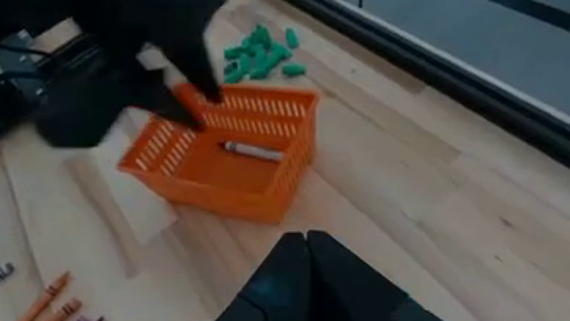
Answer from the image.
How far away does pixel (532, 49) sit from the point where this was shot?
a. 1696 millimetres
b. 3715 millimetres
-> a
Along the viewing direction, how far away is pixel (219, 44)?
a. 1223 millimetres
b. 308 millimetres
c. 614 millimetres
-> c
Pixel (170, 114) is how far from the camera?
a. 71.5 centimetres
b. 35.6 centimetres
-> b
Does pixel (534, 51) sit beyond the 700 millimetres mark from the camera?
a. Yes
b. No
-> a
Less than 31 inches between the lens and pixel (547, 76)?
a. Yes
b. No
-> b
